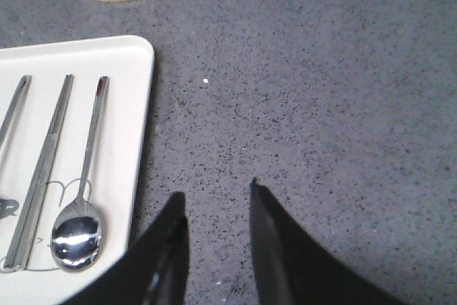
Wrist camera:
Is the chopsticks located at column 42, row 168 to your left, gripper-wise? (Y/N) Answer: Y
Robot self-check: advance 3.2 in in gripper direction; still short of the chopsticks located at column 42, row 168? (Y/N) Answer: Y
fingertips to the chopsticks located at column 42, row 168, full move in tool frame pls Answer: left 5.7 in, then down 3.1 in, then forward 6.9 in
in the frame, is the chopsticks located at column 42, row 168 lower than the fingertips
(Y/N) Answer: N
